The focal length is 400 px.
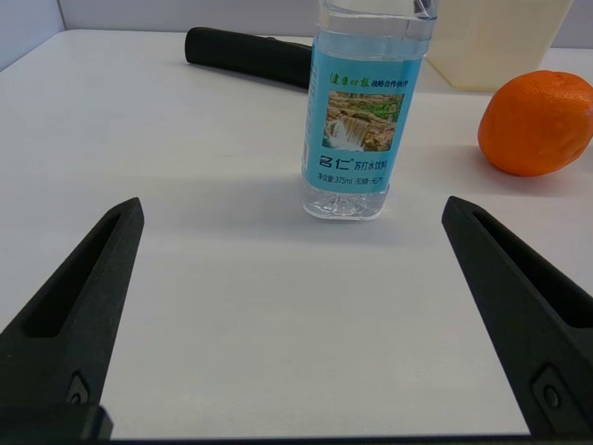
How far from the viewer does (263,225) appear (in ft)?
0.858

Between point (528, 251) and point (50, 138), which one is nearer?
point (528, 251)

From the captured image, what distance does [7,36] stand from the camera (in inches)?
17.30

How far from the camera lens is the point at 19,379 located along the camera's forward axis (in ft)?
0.198

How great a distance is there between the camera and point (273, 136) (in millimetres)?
354

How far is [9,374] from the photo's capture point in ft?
0.200

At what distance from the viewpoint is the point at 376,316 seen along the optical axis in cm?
21.3

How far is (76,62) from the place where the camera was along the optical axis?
0.463m

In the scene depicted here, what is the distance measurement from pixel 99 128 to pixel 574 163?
41.3 centimetres

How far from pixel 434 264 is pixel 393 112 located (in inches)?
3.68

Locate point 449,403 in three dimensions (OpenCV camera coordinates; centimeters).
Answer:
(6.7, 8.0, 17.9)

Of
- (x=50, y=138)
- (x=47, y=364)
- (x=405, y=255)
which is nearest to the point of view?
(x=47, y=364)

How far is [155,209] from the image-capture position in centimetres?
26.5

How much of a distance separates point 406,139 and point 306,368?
24.8 cm

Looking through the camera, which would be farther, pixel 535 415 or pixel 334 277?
pixel 334 277

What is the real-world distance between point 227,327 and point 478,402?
0.395 ft

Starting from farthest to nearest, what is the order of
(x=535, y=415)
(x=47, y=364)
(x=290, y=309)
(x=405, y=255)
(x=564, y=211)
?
(x=564, y=211)
(x=405, y=255)
(x=290, y=309)
(x=535, y=415)
(x=47, y=364)

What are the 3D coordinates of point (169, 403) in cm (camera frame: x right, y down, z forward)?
(-5.5, 7.9, 16.7)

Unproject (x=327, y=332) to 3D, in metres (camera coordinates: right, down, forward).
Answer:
(0.015, 0.056, 0.202)

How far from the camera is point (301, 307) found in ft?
0.698

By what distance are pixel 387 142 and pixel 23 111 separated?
0.342 meters

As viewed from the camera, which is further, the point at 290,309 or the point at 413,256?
the point at 413,256

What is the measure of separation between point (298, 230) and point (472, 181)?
6.01 inches
